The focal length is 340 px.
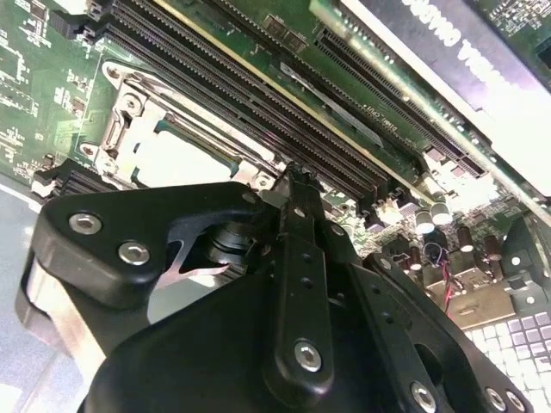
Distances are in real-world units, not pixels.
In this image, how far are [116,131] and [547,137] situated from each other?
16.0cm

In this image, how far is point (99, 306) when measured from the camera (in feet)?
0.22

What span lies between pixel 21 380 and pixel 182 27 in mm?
185

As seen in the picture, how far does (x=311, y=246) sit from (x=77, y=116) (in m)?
0.14

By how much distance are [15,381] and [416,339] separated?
7.50 inches

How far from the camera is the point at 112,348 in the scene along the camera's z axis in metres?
0.06

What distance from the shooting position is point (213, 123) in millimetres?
153

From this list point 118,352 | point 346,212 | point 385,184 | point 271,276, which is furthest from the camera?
point 346,212

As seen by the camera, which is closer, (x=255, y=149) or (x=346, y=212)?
(x=255, y=149)

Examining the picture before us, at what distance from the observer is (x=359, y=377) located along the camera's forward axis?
0.07 m

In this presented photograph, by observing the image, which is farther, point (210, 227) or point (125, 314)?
point (210, 227)

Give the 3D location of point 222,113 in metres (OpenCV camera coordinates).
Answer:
(-0.022, -0.040, 0.149)

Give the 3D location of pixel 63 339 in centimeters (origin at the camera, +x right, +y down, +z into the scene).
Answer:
(-4.4, 2.8, 7.1)

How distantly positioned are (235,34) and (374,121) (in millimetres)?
65

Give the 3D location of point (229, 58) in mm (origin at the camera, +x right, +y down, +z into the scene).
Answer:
(-17, -55, 129)

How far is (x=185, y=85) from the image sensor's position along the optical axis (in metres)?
0.14

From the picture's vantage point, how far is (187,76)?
5.43 inches

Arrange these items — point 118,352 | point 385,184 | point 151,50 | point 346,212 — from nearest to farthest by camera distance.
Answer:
point 118,352
point 151,50
point 385,184
point 346,212

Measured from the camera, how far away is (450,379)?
0.08 meters

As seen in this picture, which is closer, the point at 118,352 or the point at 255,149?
the point at 118,352

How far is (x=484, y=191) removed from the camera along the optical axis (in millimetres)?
158

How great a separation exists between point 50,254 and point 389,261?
0.10 meters

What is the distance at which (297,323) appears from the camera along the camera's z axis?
0.07 meters
